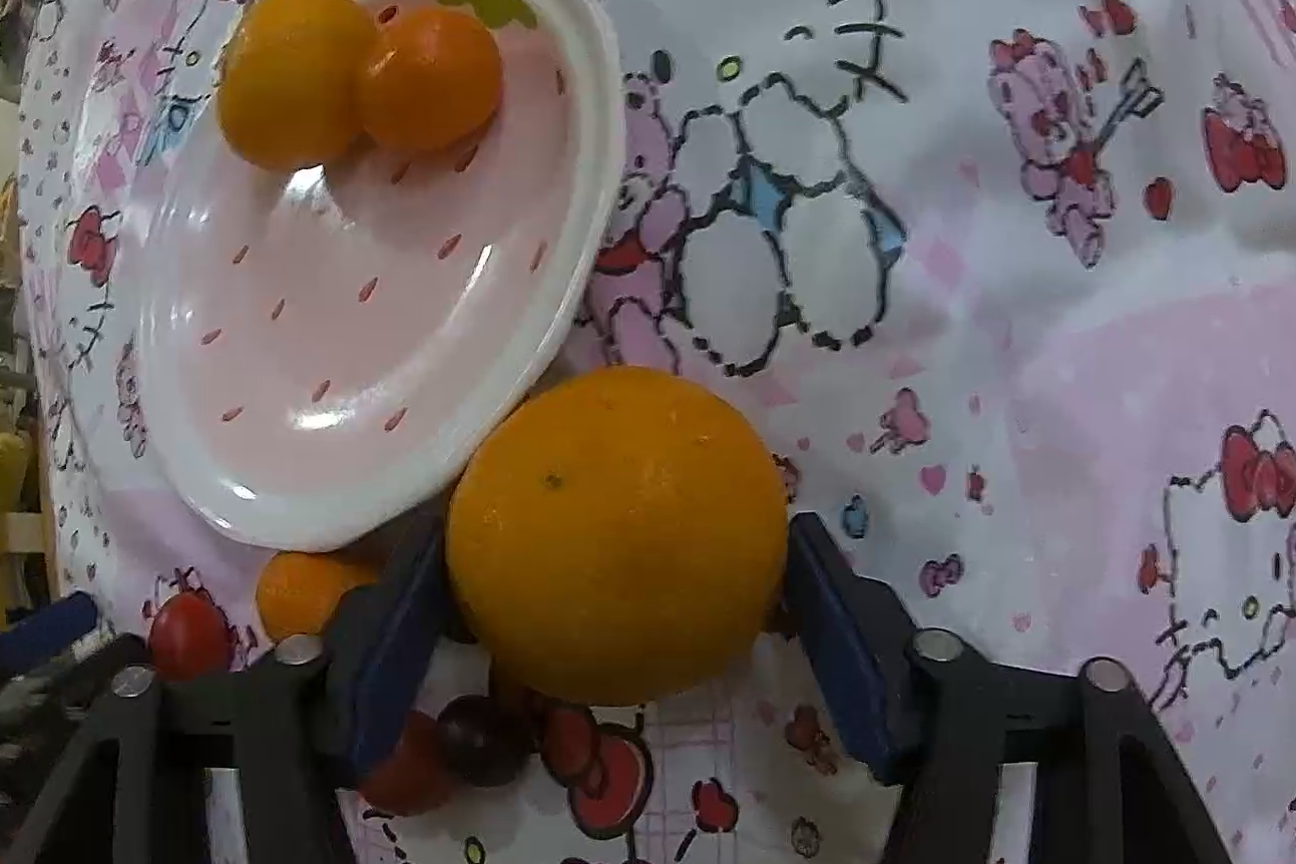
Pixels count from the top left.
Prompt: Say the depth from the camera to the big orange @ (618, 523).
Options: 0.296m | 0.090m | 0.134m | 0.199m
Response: 0.090m

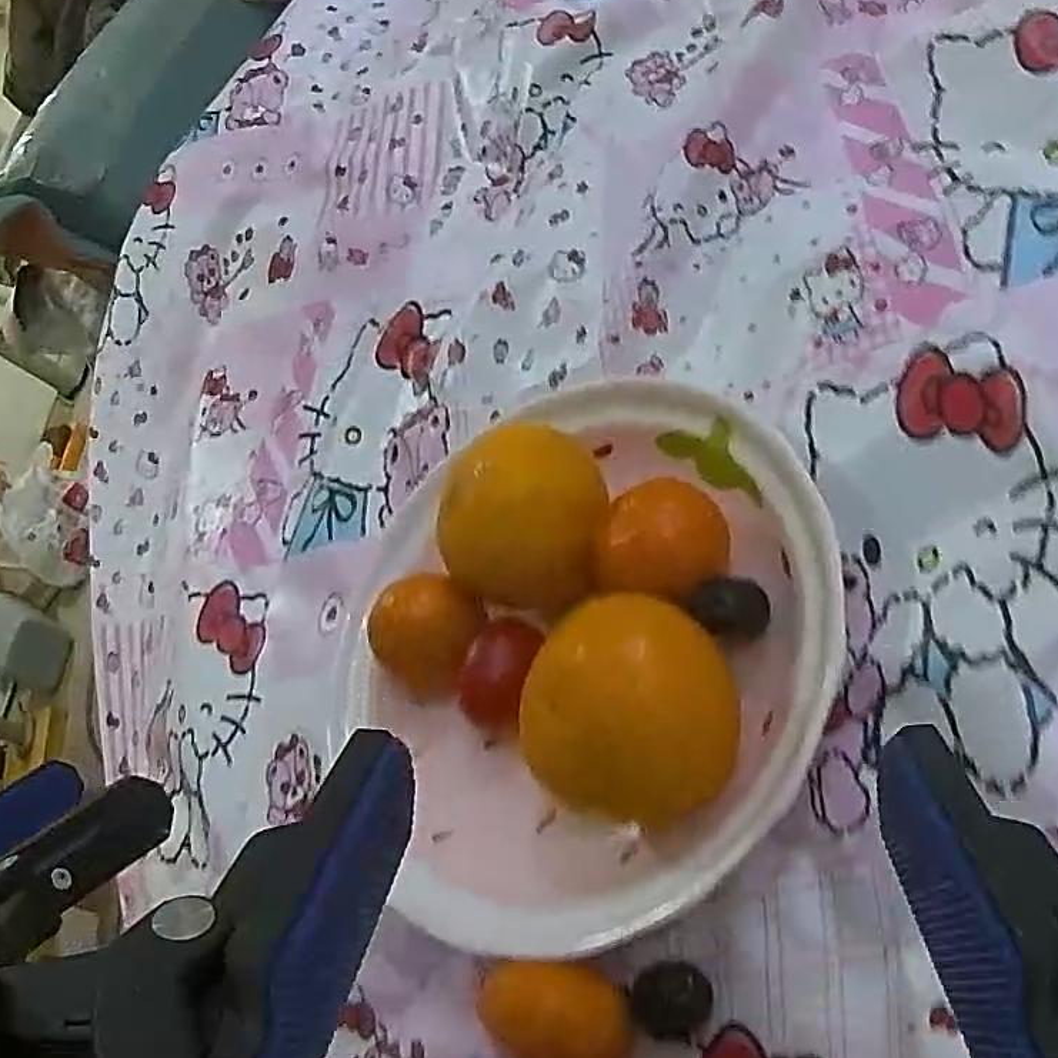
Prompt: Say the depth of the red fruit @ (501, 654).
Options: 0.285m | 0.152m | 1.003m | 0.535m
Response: 0.285m

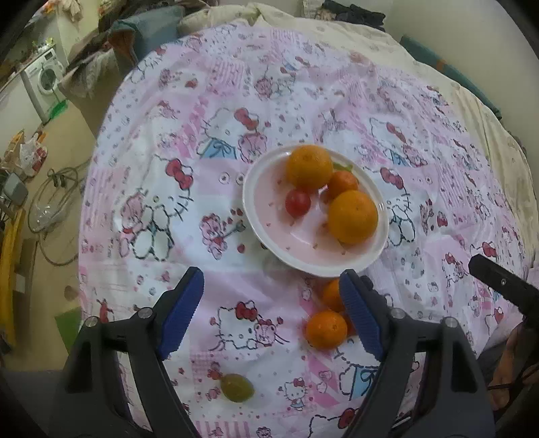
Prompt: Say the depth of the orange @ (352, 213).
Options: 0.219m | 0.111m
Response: 0.219m

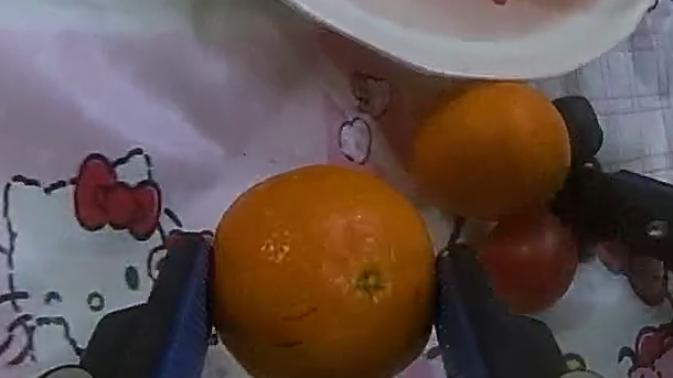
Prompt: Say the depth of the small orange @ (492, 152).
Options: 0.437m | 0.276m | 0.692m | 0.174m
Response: 0.174m

